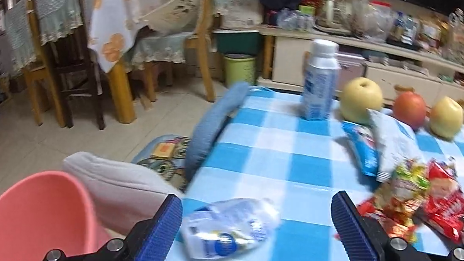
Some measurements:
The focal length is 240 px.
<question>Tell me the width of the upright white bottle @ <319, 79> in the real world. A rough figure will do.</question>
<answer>roughly 55 millimetres</answer>
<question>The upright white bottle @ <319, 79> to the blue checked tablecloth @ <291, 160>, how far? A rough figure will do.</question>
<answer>roughly 143 millimetres</answer>
